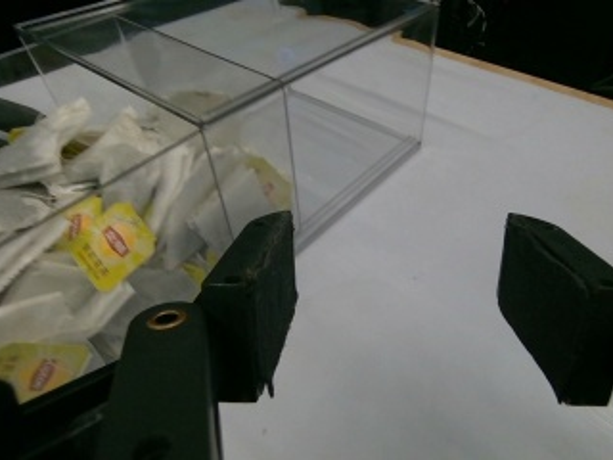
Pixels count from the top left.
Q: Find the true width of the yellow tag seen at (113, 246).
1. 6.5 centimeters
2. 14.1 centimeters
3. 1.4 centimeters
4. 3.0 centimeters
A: 4
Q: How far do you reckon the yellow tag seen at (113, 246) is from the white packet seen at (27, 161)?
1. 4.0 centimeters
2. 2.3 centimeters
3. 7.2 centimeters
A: 3
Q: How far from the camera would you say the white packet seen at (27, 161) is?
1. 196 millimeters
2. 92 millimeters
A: 1
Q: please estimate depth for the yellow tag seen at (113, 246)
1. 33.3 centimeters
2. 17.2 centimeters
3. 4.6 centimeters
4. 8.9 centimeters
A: 2
